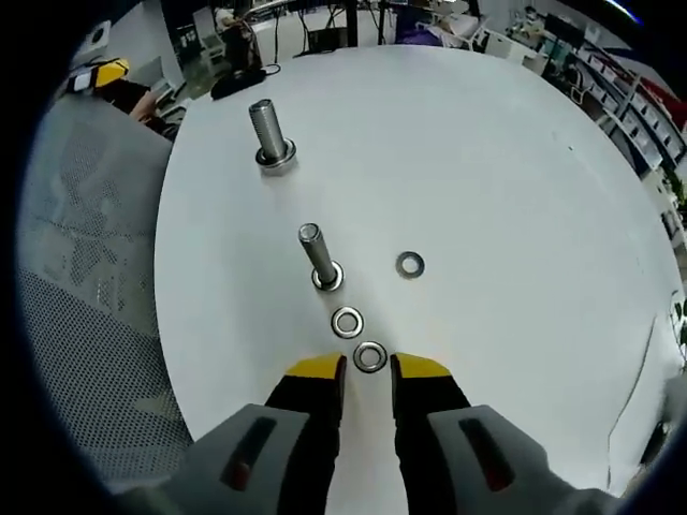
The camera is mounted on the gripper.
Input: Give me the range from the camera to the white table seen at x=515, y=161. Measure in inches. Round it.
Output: 8
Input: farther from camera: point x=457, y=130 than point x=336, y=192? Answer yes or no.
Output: yes
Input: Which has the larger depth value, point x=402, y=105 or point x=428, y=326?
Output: point x=402, y=105
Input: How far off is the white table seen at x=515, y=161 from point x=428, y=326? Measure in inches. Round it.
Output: 8
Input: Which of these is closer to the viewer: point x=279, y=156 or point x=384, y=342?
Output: point x=384, y=342
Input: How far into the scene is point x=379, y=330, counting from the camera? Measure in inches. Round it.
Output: 5
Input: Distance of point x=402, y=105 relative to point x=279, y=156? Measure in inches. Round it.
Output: 7
